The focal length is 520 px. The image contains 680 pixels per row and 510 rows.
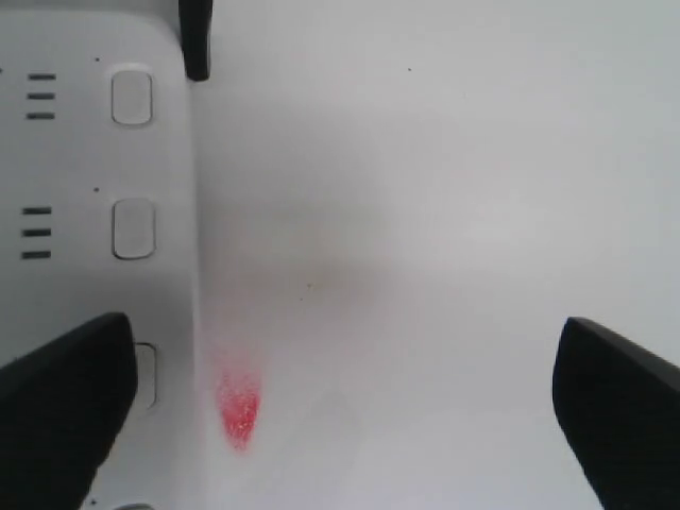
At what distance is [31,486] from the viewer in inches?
3.33

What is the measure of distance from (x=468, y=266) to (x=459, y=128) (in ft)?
0.194

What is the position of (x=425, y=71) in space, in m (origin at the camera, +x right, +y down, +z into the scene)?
(0.037, -0.069, 0.225)

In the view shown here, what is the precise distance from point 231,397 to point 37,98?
11.3 cm

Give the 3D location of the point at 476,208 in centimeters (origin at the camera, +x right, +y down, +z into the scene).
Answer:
(5.7, -1.0, 21.6)

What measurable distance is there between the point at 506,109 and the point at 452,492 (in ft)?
0.511

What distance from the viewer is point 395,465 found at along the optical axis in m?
0.187

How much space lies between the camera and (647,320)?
0.222m

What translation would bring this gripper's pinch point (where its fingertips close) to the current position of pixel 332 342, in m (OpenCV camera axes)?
(-0.004, 0.006, 0.072)

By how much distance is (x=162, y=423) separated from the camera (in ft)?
0.489

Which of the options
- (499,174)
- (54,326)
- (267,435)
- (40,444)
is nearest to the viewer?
(40,444)

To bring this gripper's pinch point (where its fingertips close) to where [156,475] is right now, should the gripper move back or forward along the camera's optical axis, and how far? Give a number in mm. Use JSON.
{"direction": "forward", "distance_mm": 26}

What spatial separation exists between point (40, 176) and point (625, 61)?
0.250 m

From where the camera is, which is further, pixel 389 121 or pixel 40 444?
pixel 389 121

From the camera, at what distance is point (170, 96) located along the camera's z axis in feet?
0.558

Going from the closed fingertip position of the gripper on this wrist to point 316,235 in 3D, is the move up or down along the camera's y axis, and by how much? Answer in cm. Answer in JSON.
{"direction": "up", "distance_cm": 3.3}

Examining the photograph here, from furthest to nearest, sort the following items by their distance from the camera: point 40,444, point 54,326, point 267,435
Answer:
point 267,435, point 54,326, point 40,444

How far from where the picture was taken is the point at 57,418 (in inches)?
3.61

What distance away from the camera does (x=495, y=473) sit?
194 millimetres

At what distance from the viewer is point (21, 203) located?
0.154 meters

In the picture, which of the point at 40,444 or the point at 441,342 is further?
the point at 441,342

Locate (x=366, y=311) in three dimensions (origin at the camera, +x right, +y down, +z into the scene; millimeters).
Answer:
(10, 29, 197)

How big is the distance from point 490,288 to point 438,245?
2.7 cm

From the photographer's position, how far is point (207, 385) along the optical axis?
0.179m

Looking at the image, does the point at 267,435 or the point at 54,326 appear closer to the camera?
the point at 54,326

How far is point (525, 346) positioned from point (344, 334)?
7.3 cm

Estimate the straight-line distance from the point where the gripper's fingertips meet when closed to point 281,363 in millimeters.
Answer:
71
